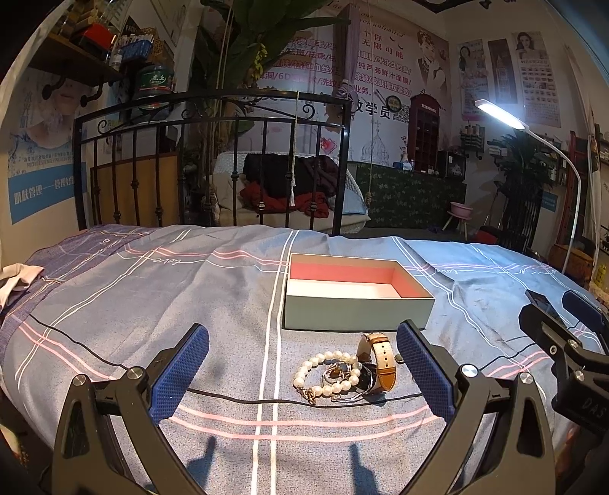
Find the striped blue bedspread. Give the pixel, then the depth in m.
152,297, 0.3 meters
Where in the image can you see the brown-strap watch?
383,360
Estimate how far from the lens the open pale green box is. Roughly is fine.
roughly 0.3 meters
